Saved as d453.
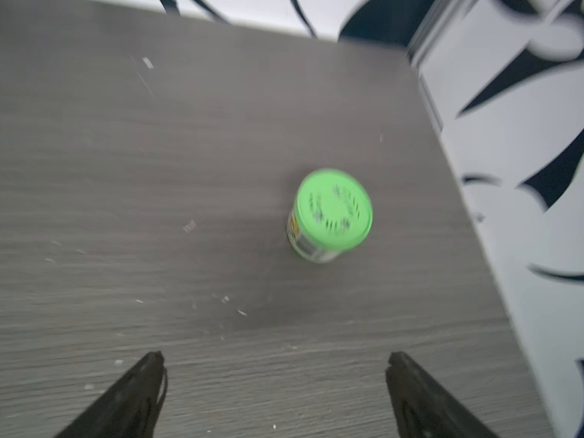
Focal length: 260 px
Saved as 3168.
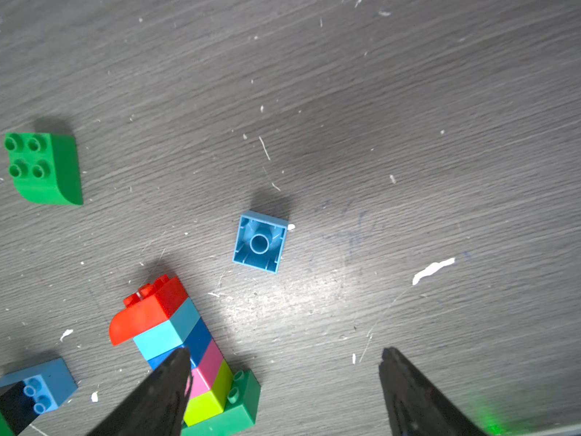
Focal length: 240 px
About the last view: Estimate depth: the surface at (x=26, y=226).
19.5 cm
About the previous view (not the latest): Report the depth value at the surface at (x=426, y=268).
29.2 cm
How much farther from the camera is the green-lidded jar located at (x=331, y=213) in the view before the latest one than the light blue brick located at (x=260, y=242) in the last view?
6.3 cm
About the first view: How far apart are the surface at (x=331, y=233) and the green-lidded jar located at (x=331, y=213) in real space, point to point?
1.8 cm
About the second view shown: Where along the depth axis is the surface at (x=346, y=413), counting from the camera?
20.9 cm
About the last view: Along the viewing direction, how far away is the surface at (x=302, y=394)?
20.8 cm
